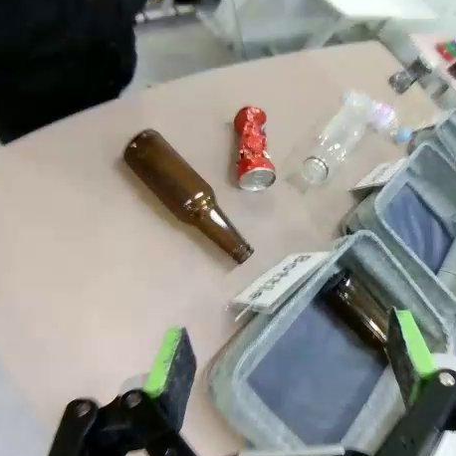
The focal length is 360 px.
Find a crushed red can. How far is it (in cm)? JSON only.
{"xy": [256, 169], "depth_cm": 46.1}
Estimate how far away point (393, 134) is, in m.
0.77
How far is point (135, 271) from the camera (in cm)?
37.5
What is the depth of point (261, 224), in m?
0.49
